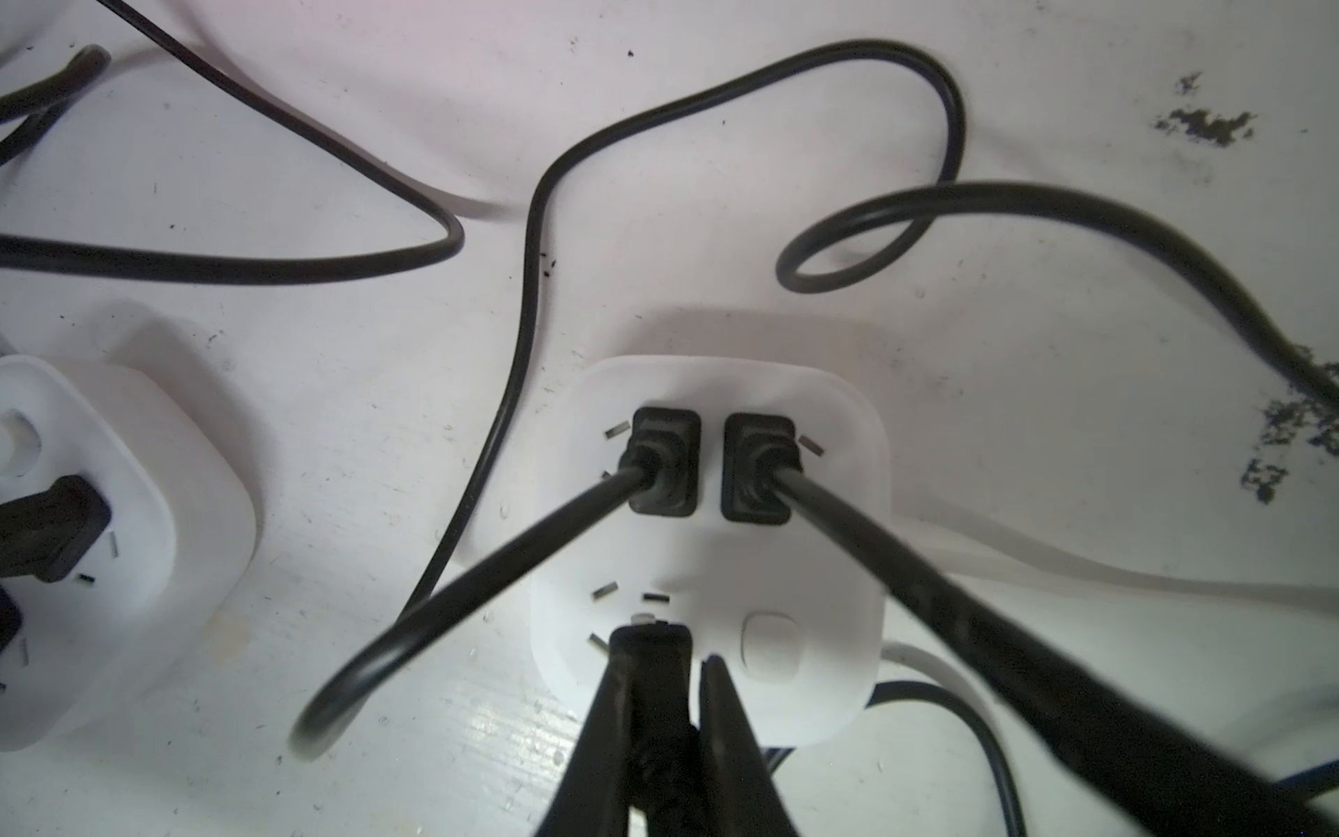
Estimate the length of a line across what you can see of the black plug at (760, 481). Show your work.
Real size ~ 2.6 cm
Edge pixels: (759, 524), (764, 415)
Apparent size = sqrt((764 - 759)**2 + (524 - 415)**2) = 109 px
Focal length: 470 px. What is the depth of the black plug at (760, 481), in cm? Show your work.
Depth = focal length * real size / apparent size = 470 * 2.6 / 109 = 11.2 cm
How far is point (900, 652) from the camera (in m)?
0.152
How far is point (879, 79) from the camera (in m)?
0.161
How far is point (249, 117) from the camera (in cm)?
17.9
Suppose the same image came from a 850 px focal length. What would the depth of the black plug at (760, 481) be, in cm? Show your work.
Depth = focal length * real size / apparent size = 850 * 2.6 / 109 = 20.3 cm
